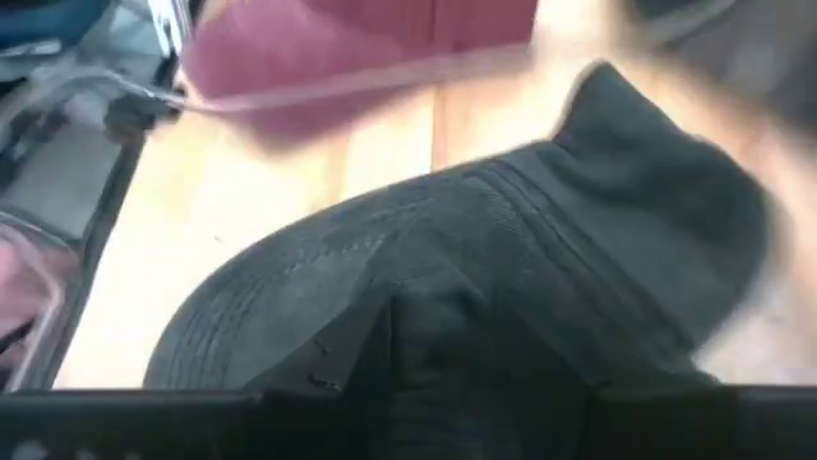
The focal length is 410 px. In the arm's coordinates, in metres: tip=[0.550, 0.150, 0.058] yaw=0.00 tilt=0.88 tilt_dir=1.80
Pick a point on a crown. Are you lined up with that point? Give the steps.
Crown: pixel (434, 274)
Going straight down, the gripper lands at: (473, 353)
Gap right in the image ≈ -0.011 m
Gap up in the image ≈ 0.027 m
Image right, in the arm's axes = (cos(yaw), sin(yaw)) = (cos(0.00), sin(0.00)) = (1.000, 0.000)
Image up, in the arm's axes = (-sin(yaw), cos(yaw)) = (0.000, 1.000)
Move = gap right × image right + gap up × image up = -0.011 × (1.000, 0.000) + 0.027 × (0.000, 1.000) = (-0.011, 0.027) m
Target = tip + move = (0.550, 0.150) + (-0.011, 0.027) = (0.539, 0.177) m
Distance to move = √((-0.011)² + 0.027²) = 0.029 m
Lined up (within 0.02 m)? 0.029 ≥ 0.02, so no
